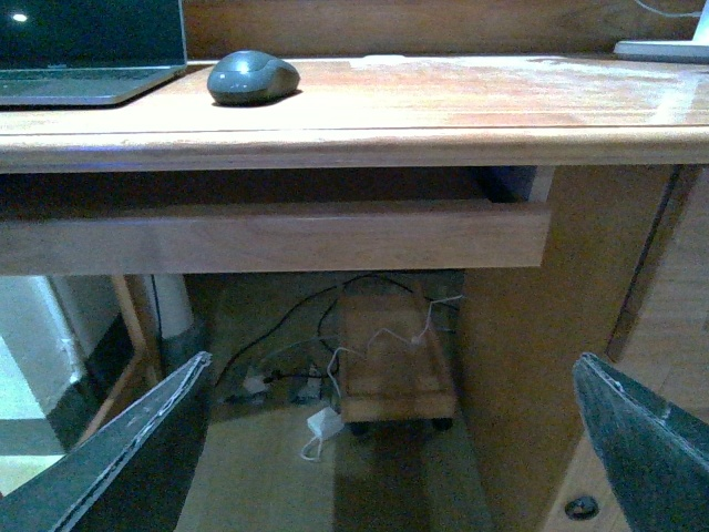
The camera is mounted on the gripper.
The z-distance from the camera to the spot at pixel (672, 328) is 40.5cm.
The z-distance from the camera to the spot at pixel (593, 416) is 9.4cm.
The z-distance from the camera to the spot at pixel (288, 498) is 88.5cm.
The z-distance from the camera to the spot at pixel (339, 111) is 35.7cm.
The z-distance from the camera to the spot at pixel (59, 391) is 89.7cm.
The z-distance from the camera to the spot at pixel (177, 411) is 8.2cm.
